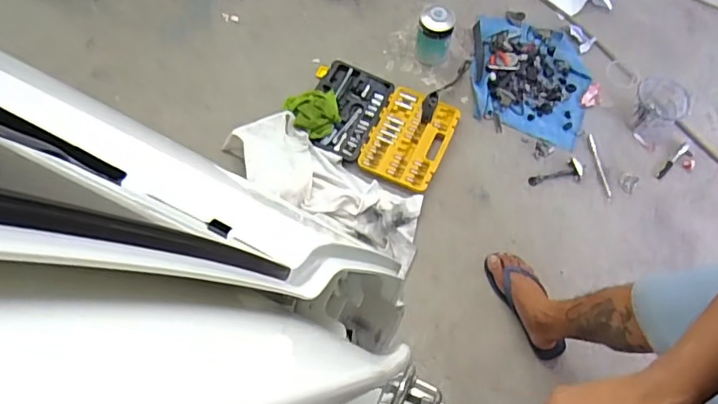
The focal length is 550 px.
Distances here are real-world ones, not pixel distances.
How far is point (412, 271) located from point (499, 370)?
29.9 cm

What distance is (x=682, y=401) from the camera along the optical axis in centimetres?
39.3

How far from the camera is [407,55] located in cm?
163.6

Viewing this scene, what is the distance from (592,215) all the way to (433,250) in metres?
0.444

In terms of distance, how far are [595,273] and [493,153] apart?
0.406 metres

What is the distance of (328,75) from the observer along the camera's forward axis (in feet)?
5.153

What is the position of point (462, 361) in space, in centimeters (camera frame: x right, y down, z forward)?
(23.9, 36.3, 125.0)

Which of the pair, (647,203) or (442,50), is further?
(442,50)

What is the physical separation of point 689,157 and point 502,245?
0.620m

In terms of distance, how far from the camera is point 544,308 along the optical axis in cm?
117.8

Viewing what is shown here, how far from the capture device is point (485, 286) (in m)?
1.338

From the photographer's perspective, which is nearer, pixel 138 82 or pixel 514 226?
pixel 514 226

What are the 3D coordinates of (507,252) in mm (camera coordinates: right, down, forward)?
(377, 127, 1363)

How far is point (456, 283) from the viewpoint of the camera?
1.340 metres

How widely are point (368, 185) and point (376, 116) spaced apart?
22.7cm

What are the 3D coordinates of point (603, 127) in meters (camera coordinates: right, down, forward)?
(0.716, -0.216, 1.541)

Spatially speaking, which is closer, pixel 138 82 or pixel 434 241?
pixel 434 241

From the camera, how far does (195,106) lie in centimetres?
154.8

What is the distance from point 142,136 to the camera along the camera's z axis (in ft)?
1.446

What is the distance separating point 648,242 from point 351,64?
0.943 metres

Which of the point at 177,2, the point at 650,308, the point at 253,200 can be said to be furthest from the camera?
the point at 177,2

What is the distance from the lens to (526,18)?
167.3 cm

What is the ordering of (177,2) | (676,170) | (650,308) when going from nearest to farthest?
1. (650,308)
2. (676,170)
3. (177,2)
